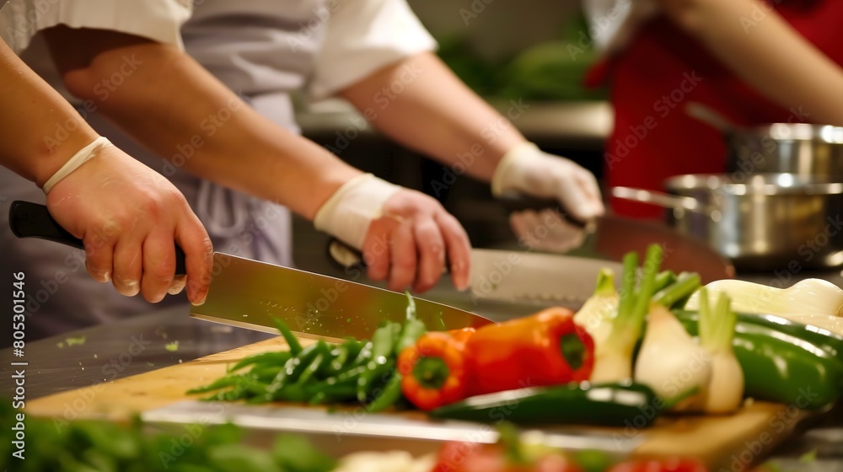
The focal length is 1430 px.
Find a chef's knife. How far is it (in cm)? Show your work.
Pixel: (276, 292)
Opposite edges: (13, 232), (485, 323)
Apparent size = √((485 − 13)² + (323 − 232)²) = 481 px
True size ≈ 37.0 cm
Depth = focal length × true size ÷ apparent size = 1430 × 37.0 ÷ 481 = 110.0 cm
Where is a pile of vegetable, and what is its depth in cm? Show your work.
Pixel: (324, 370)
Opposite edges: (188, 392), (424, 331)
Apparent size = √((424 − 188)² + (392 − 331)²) = 244 px
True size ≈ 16.4 cm
Depth = focal length × true size ÷ apparent size = 1430 × 16.4 ÷ 244 = 96.1 cm
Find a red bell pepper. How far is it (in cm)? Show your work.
Pixel: (529, 352)
Opposite edges: (469, 364), (593, 342)
Apparent size = √((593 − 469)² + (364 − 342)²) = 126 px
True size ≈ 8.3 cm
Depth = focal length × true size ÷ apparent size = 1430 × 8.3 ÷ 126 = 94.2 cm
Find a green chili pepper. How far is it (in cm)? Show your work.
Pixel: (562, 405)
Opposite edges: (431, 412), (662, 402)
Apparent size = √((662 − 431)² + (412 − 402)²) = 231 px
True size ≈ 14.0 cm
Depth = focal length × true size ÷ apparent size = 1430 × 14.0 ÷ 231 = 86.7 cm
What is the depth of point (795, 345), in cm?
95.1
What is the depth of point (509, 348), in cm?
93.3
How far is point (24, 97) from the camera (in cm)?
100.6
